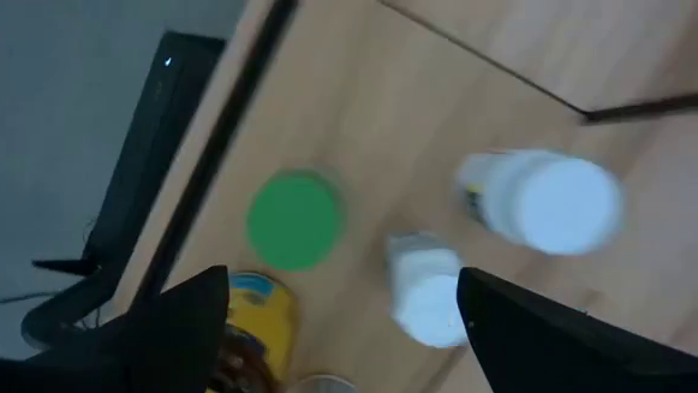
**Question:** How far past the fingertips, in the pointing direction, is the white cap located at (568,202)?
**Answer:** ~2.4 inches

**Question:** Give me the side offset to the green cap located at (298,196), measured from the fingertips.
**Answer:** left 0.8 inches

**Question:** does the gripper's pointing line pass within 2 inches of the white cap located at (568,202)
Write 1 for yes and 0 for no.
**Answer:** 0

